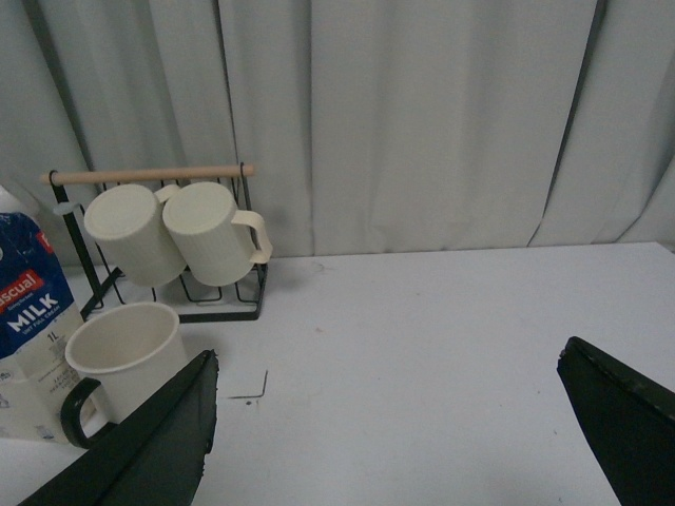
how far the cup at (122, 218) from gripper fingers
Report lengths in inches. Looks like 15.8 inches.
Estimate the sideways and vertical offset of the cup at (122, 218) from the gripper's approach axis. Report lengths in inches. Shift 9.0 inches to the left and 4.3 inches down.
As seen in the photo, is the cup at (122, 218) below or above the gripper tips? In the photo, the cup at (122, 218) is above the gripper tips.
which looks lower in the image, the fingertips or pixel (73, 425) Pixel (73, 425) is lower in the image.
